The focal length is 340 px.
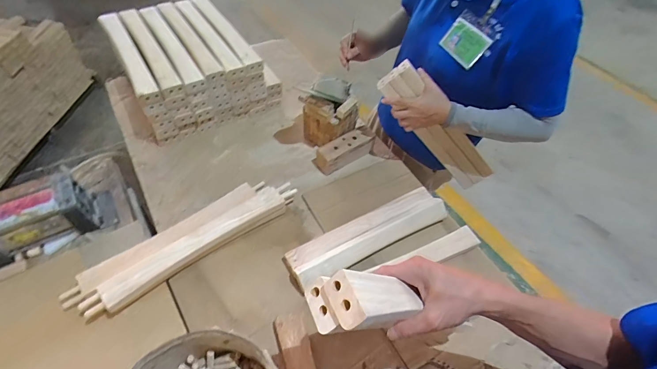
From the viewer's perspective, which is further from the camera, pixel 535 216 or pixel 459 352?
pixel 535 216

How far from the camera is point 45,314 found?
601 mm

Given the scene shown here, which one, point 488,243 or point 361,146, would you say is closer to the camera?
point 361,146

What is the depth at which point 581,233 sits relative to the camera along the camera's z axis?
1.685 m

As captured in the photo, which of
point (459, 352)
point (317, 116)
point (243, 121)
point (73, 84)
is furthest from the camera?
point (73, 84)

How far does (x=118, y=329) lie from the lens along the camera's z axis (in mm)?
610

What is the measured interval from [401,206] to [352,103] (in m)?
0.255

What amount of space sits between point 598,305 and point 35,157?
2.642 meters

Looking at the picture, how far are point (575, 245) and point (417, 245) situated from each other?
4.423 feet

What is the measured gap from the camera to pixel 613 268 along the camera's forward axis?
62.40 inches

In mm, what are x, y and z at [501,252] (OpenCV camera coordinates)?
(803, 315, 1590)

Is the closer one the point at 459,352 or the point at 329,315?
the point at 329,315

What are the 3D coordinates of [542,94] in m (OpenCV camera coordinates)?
(0.466, -0.195, 0.744)

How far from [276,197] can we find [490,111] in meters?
0.485

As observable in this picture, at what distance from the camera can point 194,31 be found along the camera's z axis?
0.876 meters

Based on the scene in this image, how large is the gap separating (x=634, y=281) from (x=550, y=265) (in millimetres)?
380

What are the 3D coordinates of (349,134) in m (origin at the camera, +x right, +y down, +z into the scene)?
(0.051, -0.123, 0.850)

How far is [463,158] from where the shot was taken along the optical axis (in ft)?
2.706

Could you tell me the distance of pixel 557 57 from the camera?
2.164 feet

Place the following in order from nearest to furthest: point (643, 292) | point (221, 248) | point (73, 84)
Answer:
point (221, 248)
point (643, 292)
point (73, 84)

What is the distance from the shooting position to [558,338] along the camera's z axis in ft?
1.277

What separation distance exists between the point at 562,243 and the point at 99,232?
1.855 meters

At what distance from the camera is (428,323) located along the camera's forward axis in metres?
0.387
